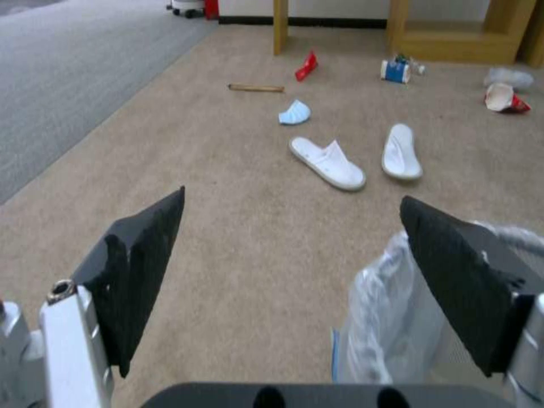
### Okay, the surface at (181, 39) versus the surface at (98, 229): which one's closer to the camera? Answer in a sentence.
The surface at (98, 229) sits closer.

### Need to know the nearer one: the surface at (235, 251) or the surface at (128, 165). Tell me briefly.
The surface at (235, 251), I think.

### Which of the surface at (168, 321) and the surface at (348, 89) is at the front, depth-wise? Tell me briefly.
the surface at (168, 321)

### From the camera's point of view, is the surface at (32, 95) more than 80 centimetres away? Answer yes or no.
yes

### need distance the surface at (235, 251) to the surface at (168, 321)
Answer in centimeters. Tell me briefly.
About 17.6 centimetres, straight-line.

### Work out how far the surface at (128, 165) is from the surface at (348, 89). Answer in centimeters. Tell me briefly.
Roughly 91.0 centimetres.

